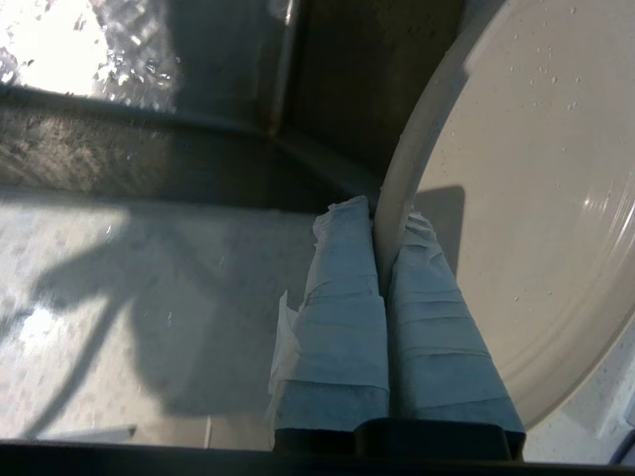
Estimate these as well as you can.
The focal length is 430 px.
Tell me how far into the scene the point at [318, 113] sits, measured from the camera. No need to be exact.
Around 33 cm
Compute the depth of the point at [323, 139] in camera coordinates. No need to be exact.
Around 33 cm
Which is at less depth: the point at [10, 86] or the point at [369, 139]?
The point at [369, 139]
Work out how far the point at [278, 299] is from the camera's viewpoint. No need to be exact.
Around 20 cm
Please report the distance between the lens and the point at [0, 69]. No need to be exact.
Around 33 cm
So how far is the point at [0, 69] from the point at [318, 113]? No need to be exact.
Around 24 cm
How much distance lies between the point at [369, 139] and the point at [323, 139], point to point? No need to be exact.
Around 5 cm
